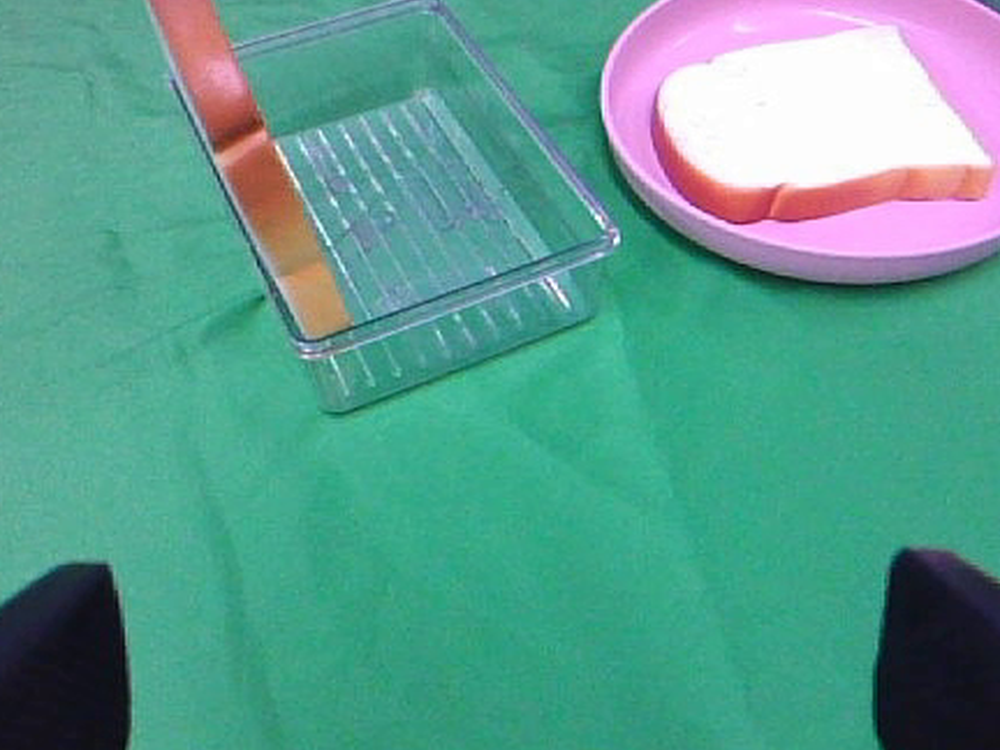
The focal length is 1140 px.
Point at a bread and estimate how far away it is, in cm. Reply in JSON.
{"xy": [792, 130], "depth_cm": 51.1}
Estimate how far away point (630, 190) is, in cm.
52.5
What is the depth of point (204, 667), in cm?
38.0
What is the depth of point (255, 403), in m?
0.451
